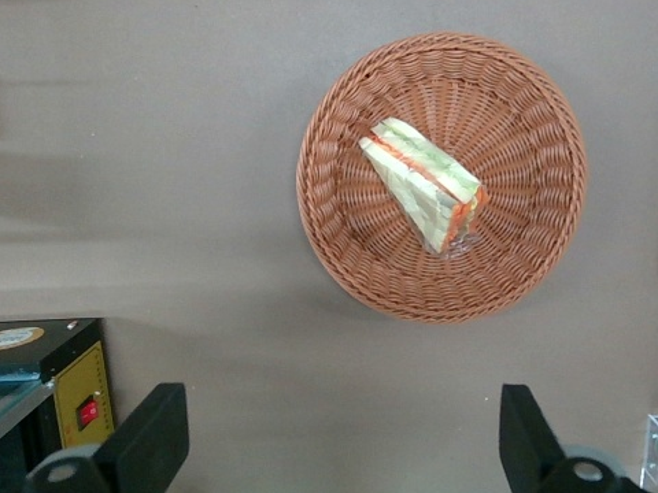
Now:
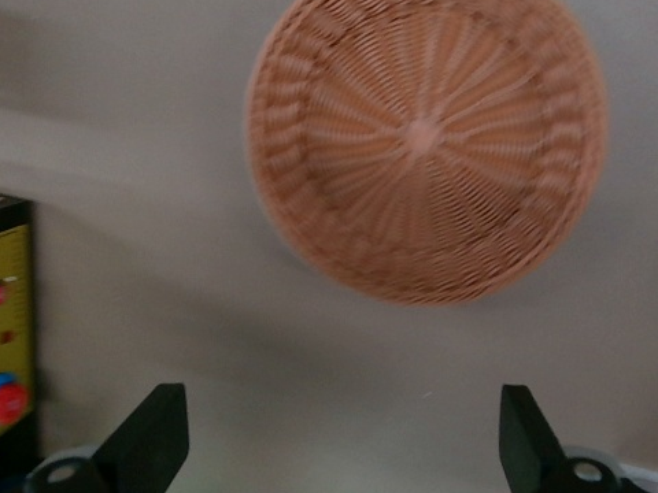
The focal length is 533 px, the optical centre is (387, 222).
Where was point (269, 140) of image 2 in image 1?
[318, 213]
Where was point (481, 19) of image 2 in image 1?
[466, 82]
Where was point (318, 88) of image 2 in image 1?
[345, 162]
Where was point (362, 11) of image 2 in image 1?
[371, 95]
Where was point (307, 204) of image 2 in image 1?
[357, 260]
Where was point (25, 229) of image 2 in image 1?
[99, 345]
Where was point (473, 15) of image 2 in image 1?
[458, 81]
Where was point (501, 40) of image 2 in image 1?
[484, 94]
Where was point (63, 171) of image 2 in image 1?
[126, 285]
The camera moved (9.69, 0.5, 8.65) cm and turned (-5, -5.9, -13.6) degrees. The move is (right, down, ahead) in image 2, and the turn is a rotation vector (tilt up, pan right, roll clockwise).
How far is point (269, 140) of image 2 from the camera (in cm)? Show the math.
In image 1: (318, 213)
Lens distortion: small
Corrected for the turn = (318, 213) rotated by (5, 5.9, 13.6) degrees = (382, 157)
Parallax in x = 382 - 269 = 113 px
Pixels from centre = 382 - 387 = -5 px
Depth = (focal length * move right - pixels from centre * move ahead) / parallax = (533 * 9.69 - (-5) * 8.65) / 113 = (5164.77 - (-43.25)) / 113 = 5208.02 / 113 = 46.1 cm
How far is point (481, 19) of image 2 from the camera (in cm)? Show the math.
In image 1: (466, 82)
Lens distortion: small
Corrected for the turn = (466, 82) rotated by (5, 5.9, 13.6) degrees = (564, 58)
Parallax in x = 564 - 481 = 83 px
Pixels from centre = 564 - 387 = 177 px
Depth = (focal length * move right - pixels from centre * move ahead) / parallax = (533 * 9.69 - 177 * 8.65) / 83 = (5164.77 - 1531.05) / 83 = 3633.72 / 83 = 43.8 cm
